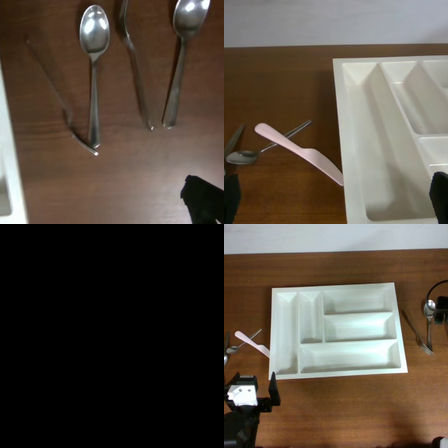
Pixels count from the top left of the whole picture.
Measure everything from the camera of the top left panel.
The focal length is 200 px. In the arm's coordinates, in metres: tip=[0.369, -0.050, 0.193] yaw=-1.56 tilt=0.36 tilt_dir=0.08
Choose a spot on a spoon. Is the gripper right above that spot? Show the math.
Spoon: at (94, 37)
Spot straight below the gripper: (90, 125)
Error right in the image ≈ 0.004 m
Error up in the image ≈ 0.122 m
Image right, in the arm's axes = (cos(yaw), sin(yaw)) = (cos(-1.56), sin(-1.56)) = (0.011, -1.000)
Image up, in the arm's axes = (-sin(yaw), cos(yaw)) = (1.000, 0.011)
Move = error right × image right + error up × image up = 0.004 × (0.011, -1.000) + 0.122 × (1.000, 0.011) = (0.122, -0.003) m
Goal = tip + move = (0.369, -0.050) + (0.122, -0.003) = (0.491, -0.053) m
Length of the move = √(0.122² + (-0.003)²) = 0.122 m
Lined up (within 0.02 m)? 0.122 ≥ 0.02, so no
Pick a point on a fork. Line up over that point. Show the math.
Fork: at (48, 79)
Spot straight below the gripper: (90, 125)
Error right in the image ≈ -0.062 m
Error up in the image ≈ 0.066 m
Image right, in the arm's axes = (cos(yaw), sin(yaw)) = (cos(-1.56), sin(-1.56)) = (0.011, -1.000)
Image up, in the arm's axes = (-sin(yaw), cos(yaw)) = (1.000, 0.011)
Move = error right × image right + error up × image up = -0.062 × (0.011, -1.000) + 0.066 × (1.000, 0.011) = (0.065, 0.063) m
Goal = tip + move = (0.369, -0.050) + (0.065, 0.063) = (0.434, 0.013) m
Length of the move = √(0.065² + 0.063²) = 0.091 m
Lined up already (within 0.02 m)? 0.091 ≥ 0.02, so no
